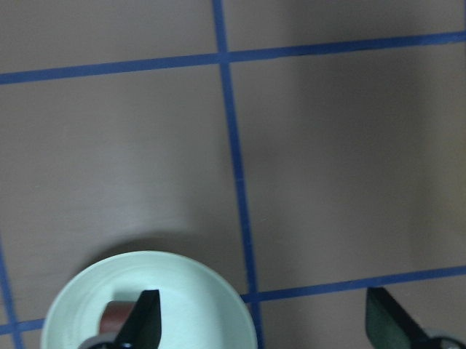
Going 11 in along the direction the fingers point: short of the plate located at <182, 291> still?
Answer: No.
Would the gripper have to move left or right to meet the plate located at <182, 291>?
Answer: Relative to the gripper, the plate located at <182, 291> is on the left.
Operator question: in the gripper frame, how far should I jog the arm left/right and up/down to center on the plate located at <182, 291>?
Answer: The alignment correction needed for the plate located at <182, 291> in the end effector's frame is 2.6 in left and 3.0 in down.
